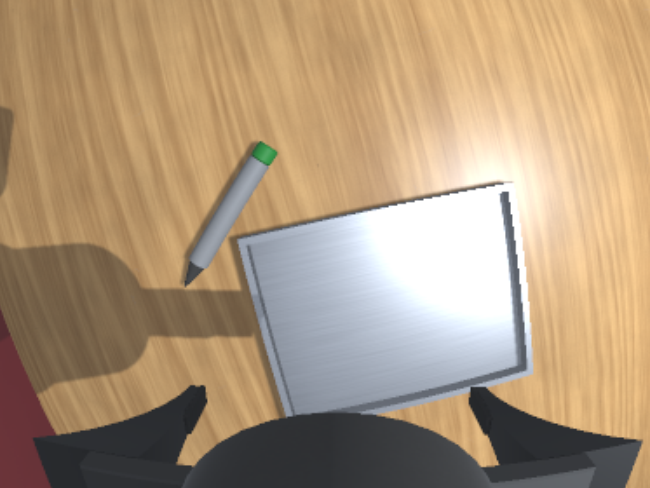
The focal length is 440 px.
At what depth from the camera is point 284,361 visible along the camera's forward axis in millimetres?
257

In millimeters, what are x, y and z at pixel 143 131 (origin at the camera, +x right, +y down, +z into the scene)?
(-106, -66, 239)

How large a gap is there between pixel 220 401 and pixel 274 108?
181mm

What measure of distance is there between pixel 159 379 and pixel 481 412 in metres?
0.219

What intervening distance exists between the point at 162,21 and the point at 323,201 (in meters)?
0.145

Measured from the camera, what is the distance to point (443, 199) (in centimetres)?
23.2

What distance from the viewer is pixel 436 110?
0.236 meters

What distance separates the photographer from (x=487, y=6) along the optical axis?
0.741 feet

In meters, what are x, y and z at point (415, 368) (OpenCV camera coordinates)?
(0.055, 0.076, 0.257)

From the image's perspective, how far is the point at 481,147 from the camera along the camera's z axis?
23.9cm

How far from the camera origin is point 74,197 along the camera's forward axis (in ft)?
0.803

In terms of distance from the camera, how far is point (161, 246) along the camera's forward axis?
249mm

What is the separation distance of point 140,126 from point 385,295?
0.571 ft

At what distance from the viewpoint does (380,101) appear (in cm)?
23.6
